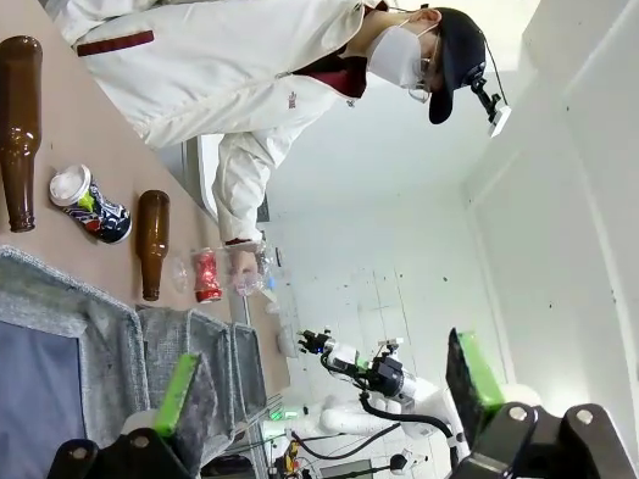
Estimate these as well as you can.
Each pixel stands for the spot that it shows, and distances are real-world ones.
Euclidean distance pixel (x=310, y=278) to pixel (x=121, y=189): 316 centimeters
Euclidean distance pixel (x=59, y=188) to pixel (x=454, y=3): 236 centimeters
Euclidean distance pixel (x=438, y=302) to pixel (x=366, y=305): 61 centimeters
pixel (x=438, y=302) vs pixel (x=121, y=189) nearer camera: pixel (x=121, y=189)
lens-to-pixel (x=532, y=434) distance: 9 centimeters
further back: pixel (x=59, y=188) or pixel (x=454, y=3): pixel (x=454, y=3)
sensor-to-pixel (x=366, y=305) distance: 365 centimeters
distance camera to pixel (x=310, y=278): 377 centimeters
